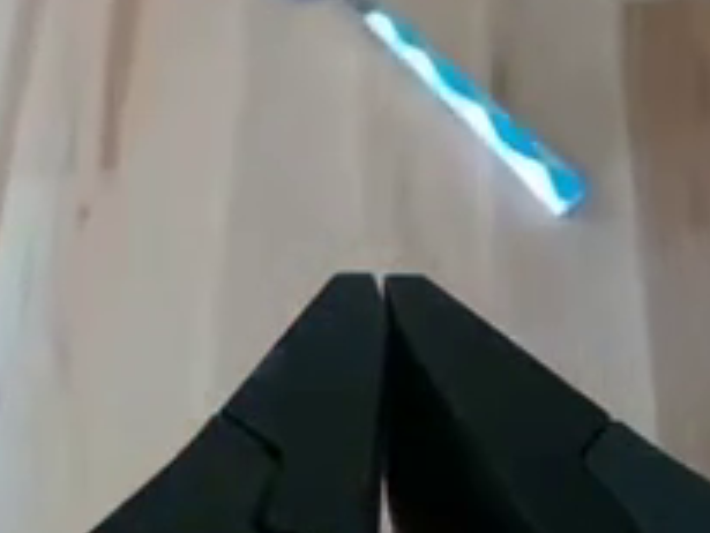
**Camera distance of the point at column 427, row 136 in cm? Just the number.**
37.8

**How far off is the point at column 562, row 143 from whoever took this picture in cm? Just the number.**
36.6

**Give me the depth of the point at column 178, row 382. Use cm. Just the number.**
36.5

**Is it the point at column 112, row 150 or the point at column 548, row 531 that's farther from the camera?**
point at column 112, row 150

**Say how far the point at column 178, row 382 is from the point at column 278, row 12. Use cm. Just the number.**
14.4

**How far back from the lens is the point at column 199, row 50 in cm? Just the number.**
41.4

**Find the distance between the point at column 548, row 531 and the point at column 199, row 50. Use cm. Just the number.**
37.0

